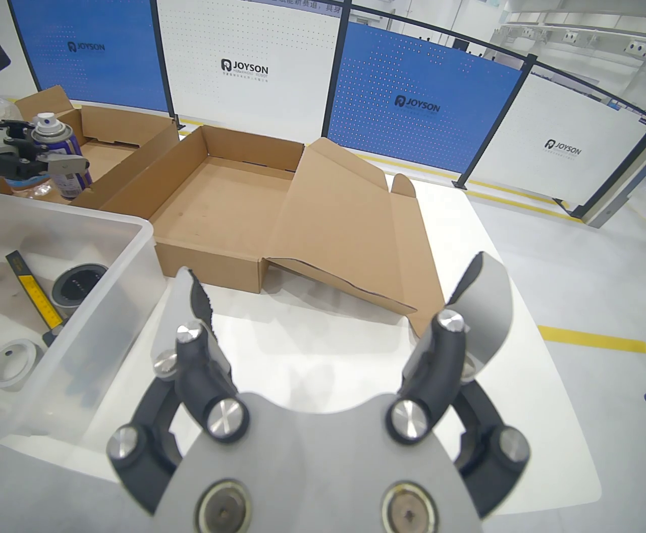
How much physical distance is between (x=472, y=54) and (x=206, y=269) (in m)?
2.595

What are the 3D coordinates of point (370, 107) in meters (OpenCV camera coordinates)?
(0.431, -1.333, 2.110)

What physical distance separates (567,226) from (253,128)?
3239 millimetres

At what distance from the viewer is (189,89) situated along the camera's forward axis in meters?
2.150

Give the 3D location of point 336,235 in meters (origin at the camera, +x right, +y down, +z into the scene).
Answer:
(0.022, -0.030, 0.349)

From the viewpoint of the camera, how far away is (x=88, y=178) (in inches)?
12.36

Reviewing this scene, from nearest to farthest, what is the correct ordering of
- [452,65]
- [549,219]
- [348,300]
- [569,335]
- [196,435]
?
[196,435]
[348,300]
[569,335]
[452,65]
[549,219]

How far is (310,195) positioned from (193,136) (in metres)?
0.272

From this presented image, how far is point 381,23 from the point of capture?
175.0cm

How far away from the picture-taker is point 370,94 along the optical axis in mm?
2034

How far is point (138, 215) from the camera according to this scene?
1.128 ft

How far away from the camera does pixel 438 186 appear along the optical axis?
59.5 cm

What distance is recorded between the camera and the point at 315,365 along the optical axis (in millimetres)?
268

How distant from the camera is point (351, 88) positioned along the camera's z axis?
2.019 metres

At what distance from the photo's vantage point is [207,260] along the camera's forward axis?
0.911 feet

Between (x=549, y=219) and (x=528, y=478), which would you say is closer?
(x=528, y=478)

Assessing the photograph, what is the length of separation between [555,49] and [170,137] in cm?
362.9

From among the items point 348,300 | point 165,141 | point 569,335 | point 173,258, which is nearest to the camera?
point 173,258

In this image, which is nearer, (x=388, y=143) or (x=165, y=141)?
(x=165, y=141)

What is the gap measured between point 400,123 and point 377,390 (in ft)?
8.020

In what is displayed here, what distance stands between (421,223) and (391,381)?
0.314 metres

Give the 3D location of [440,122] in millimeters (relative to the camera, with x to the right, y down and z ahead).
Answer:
(1069, -1205, 2116)

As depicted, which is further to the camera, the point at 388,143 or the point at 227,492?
the point at 388,143
